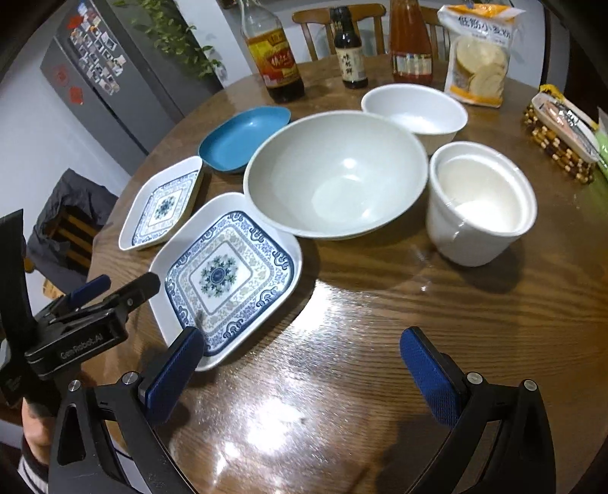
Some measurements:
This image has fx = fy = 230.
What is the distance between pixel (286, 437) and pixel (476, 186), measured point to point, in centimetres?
24.3 centimetres.

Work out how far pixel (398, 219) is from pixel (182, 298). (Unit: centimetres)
21.2 centimetres.

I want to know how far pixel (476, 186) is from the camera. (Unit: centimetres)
14.6 centimetres.

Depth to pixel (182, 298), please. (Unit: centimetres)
20.5 centimetres.

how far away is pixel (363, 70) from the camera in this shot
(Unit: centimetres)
27.4 centimetres.

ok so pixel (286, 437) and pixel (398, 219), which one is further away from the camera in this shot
Pixel (398, 219).

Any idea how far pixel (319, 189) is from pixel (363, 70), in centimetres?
25.8 centimetres.

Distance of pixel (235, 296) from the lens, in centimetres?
18.9 centimetres.

